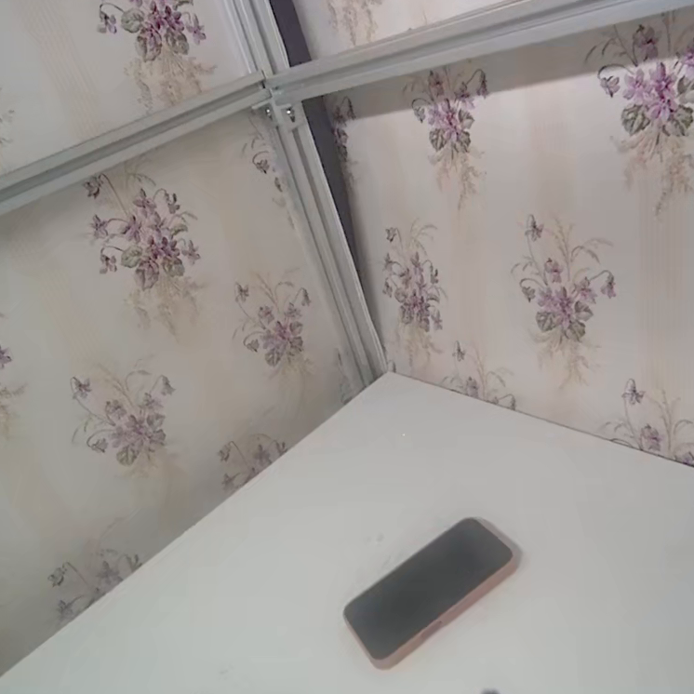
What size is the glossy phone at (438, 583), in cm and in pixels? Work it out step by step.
True size ~ 15.0 cm
Opposite edges: (360, 642), (500, 537)
Size in pixels = sqrt((500 - 360)**2 + (642 - 537)**2) = 175 px
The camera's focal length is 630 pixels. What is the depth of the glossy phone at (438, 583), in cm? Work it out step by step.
Depth = focal length * true size / size in pixels = 630 * 15.0 / 175 = 54.0 cm
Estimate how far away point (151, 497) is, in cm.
77.9
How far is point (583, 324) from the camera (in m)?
0.649
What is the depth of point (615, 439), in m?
0.664
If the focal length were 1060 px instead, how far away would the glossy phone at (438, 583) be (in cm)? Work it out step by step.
Depth = focal length * true size / size in pixels = 1060 * 15.0 / 175 = 90.9 cm
